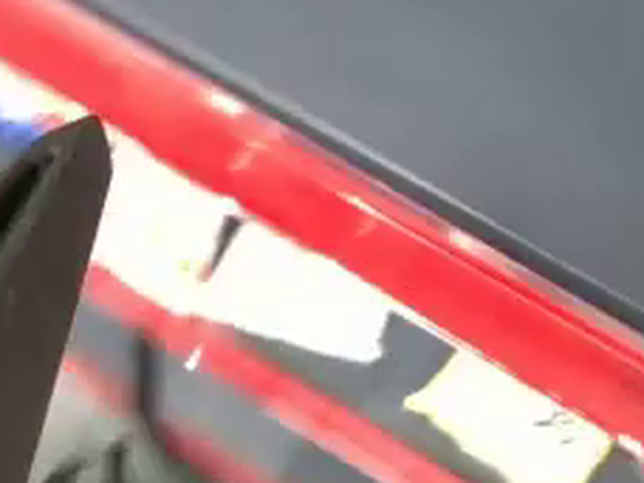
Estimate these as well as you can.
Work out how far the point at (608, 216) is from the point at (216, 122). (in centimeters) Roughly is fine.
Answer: 14 cm
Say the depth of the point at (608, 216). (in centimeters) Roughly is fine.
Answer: 30 cm
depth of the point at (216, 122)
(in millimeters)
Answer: 322 mm
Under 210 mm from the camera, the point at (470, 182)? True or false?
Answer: false
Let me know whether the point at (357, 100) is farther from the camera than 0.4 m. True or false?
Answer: false
